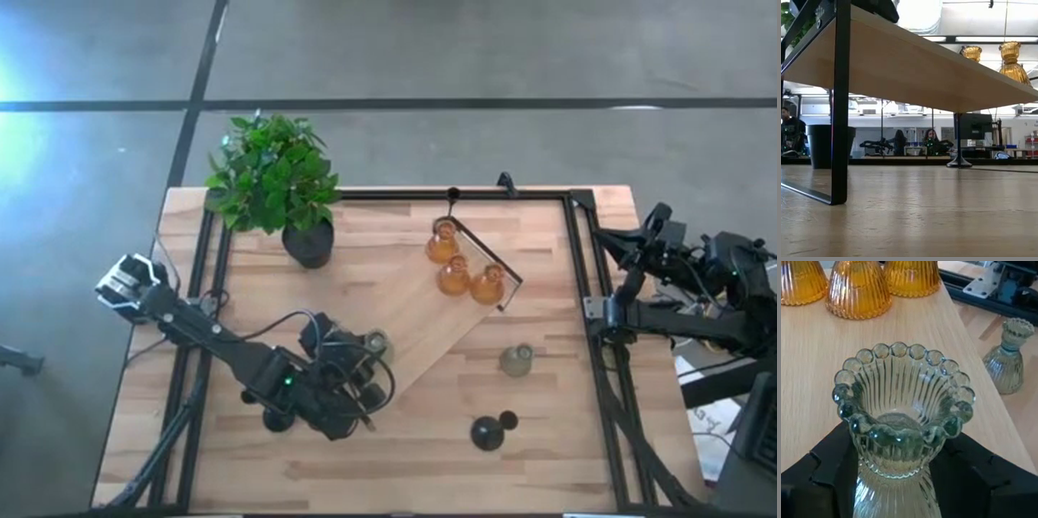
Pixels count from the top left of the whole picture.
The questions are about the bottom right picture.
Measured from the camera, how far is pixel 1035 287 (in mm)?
624

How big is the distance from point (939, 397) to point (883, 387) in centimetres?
2.0

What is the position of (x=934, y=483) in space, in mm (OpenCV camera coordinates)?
(8, 32, 96)

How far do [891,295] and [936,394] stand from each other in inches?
9.15

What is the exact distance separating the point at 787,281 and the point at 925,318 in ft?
0.481

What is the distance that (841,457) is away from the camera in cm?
7.1

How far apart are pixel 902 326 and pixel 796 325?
0.102m

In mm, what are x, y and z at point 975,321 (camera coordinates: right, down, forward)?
(122, -130, 548)

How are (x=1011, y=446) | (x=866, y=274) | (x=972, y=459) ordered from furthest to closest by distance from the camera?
(x=866, y=274)
(x=1011, y=446)
(x=972, y=459)

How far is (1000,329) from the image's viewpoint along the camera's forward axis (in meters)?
0.536

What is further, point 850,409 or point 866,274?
point 866,274

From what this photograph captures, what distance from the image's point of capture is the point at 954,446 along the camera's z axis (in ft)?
0.275

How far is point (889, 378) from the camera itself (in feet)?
0.332

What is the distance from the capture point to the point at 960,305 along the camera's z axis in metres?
0.584

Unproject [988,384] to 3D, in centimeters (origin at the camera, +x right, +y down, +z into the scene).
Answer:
(5.7, -0.4, 21.7)

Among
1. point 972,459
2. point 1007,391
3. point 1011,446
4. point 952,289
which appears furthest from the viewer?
point 952,289

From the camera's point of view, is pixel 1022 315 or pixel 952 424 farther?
pixel 1022 315

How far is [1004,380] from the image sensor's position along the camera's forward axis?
1.375 feet

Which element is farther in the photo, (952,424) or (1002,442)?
(1002,442)

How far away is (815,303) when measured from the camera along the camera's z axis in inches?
11.17

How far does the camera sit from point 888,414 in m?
0.109

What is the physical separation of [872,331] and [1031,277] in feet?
1.295

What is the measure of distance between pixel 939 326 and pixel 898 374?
0.580 feet
